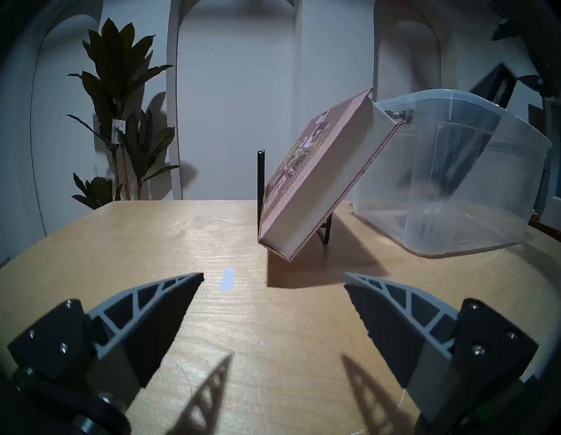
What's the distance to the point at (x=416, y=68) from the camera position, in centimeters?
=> 145.8 cm
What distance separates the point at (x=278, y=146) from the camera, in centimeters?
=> 149.9 cm
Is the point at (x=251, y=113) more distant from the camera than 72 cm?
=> Yes
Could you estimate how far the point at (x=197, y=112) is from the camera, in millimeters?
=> 1362 mm
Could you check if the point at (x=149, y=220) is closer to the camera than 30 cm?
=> No
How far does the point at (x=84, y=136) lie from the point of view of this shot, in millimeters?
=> 1250 mm
